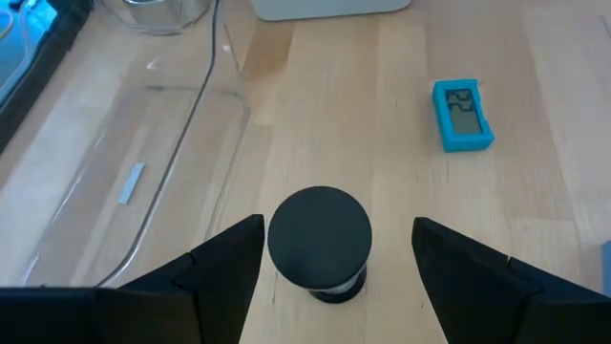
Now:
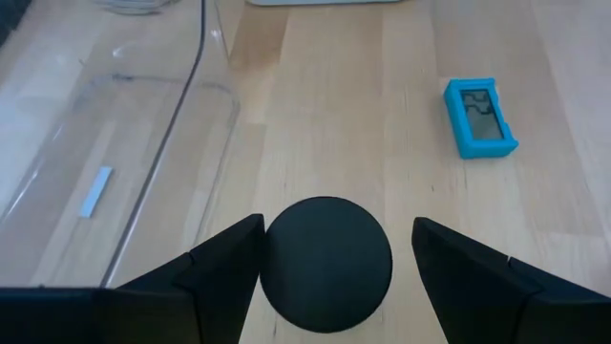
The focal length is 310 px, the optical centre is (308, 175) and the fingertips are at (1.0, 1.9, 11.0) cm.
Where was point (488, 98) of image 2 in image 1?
[470, 97]
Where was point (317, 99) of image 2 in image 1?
[317, 102]
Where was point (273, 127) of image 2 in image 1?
[278, 128]
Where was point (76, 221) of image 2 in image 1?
[116, 207]
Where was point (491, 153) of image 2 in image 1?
[470, 146]
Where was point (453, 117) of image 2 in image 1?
[438, 114]
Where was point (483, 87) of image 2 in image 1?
[466, 87]
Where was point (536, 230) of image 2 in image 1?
[510, 216]
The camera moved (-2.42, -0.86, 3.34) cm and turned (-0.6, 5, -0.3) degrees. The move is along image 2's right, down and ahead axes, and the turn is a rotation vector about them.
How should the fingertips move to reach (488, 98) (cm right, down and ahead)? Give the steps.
Same point in image 1: (470, 97)
Lens distortion: small
Without the rotation = (470, 97) rotated by (0.6, -5, 0.3) degrees = (438, 97)
Parallax in x = 438 - 488 = -50 px
Pixels from centre = 438 - 308 = 130 px
Depth = (focal length · move right - pixels from centre · move ahead) / parallax = (310 · (-2.42) - 130 · 3.34) / (-50) = (-750.2 - 434.2) / (-50) = -1184.4 / (-50) = 23.7 cm
Right of the camera ≈ 14.0 cm
Down from the camera ≈ -5.9 cm
From the fingertips = (right, down, depth) - fingertips = (14.0, -5.9, 23.7) - (1.0, 1.9, 11.0) = (13.0, -7.8, 12.7) cm
Between the fingers? no
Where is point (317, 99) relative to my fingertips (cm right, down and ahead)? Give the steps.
Same point in image 1: (317, 102)
Lens distortion: small
Without the rotation = (317, 102) rotated by (0.6, -5, 0.3) degrees = (290, 98)
Parallax in x = 290 - 317 = -27 px
Pixels from centre = 290 - 308 = -18 px
Depth = (focal length · move right - pixels from centre · move ahead) / parallax = (310 · (-2.42) - (-18) · 3.34) / (-27) = (-750.2 - (-60.12)) / (-27) = -690.08 / (-27) = 25.6 cm
Right of the camera = (x - centre x) · depth / focal length = (317 - 308) · 25.6 / 310 = 0.7 cm
Down from the camera = (y - centre y) · depth / focal length = (99 - 175) · 25.6 / 310 = -6.3 cm
From the fingertips = (right, down, depth) - fingertips = (0.7, -6.3, 25.6) - (1.0, 1.9, 11.0) = (-0.3, -8.2, 14.6) cm
Between the fingers? no
